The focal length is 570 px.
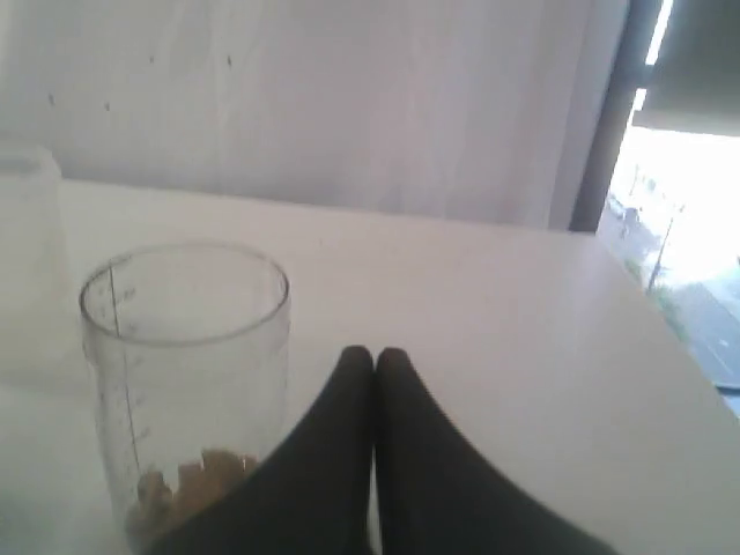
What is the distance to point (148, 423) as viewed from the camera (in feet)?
0.718

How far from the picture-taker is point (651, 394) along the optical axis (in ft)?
1.444

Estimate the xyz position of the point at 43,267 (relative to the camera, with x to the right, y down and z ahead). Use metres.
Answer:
(-0.238, 0.012, 0.421)

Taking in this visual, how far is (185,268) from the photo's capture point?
267 millimetres

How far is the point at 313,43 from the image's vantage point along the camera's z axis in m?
0.720

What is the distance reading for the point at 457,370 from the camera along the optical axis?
1.471ft

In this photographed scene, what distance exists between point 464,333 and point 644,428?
0.503ft

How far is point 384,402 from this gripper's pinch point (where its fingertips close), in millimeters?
28

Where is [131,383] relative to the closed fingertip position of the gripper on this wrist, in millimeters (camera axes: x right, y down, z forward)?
(-88, 14, 88)

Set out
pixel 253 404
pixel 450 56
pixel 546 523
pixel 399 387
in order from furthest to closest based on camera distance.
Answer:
pixel 450 56
pixel 253 404
pixel 399 387
pixel 546 523

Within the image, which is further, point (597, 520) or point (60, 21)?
point (60, 21)

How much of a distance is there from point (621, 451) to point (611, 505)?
51 mm

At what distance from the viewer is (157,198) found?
0.732 meters

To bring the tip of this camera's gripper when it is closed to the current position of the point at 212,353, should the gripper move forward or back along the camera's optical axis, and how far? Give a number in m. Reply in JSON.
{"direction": "forward", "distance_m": 0.090}

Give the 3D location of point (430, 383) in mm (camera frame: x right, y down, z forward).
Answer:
(47, 99, 432)

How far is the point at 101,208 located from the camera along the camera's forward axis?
27.17 inches

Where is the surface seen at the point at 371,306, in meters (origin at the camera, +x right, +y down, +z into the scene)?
(0.003, 0.051, 0.525)

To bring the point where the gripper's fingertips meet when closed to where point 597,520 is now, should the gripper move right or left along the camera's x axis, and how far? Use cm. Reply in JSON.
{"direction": "right", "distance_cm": 13.0}

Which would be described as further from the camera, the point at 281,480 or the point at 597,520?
the point at 597,520

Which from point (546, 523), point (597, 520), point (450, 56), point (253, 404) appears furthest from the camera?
point (450, 56)

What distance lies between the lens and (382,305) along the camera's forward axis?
1.733ft

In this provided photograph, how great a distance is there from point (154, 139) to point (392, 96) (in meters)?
0.333

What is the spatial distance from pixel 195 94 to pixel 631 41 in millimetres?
554

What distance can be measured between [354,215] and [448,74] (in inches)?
8.45

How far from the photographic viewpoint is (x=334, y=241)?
0.651 meters

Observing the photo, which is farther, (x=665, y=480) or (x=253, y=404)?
(x=665, y=480)

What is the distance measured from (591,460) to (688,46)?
54.1 centimetres
